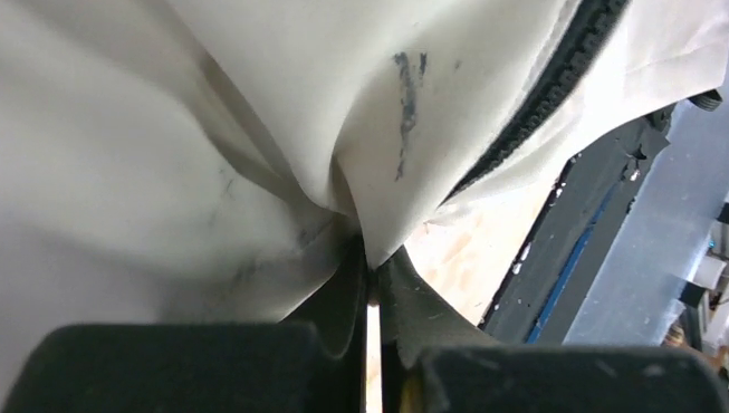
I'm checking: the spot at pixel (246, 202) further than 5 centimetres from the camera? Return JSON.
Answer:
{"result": true}
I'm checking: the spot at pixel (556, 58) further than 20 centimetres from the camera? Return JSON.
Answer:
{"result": false}
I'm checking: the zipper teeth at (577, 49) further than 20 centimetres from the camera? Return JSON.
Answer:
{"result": false}
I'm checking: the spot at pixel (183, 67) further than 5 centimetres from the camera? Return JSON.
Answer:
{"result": true}
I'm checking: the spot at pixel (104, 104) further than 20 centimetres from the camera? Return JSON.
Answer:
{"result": false}
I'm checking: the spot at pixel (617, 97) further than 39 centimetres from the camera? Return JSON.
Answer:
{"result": false}
